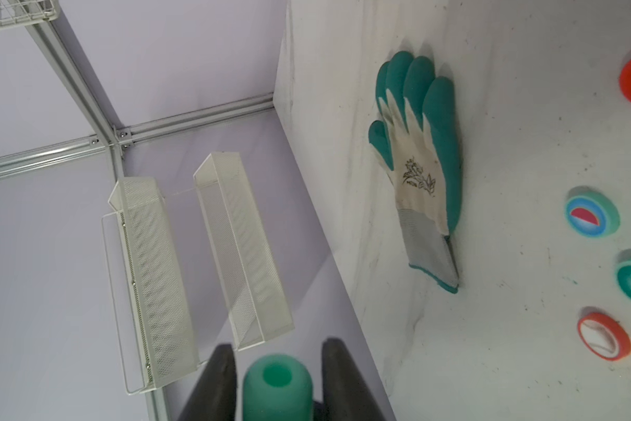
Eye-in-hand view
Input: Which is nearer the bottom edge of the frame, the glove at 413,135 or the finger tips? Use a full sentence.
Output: The finger tips are closer to the bottom edge than the glove at 413,135.
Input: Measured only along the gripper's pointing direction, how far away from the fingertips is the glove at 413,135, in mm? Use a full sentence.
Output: Counting only the direction the gripper points, the glove at 413,135 is ahead of the jaw tips by 253 mm.
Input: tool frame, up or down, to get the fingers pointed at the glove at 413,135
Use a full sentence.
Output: For pointing at the glove at 413,135, the required vertical shift in the gripper's frame is down.
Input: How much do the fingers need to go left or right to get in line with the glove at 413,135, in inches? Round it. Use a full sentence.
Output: To be in line with the glove at 413,135, the fingertips should slide 5 in right.
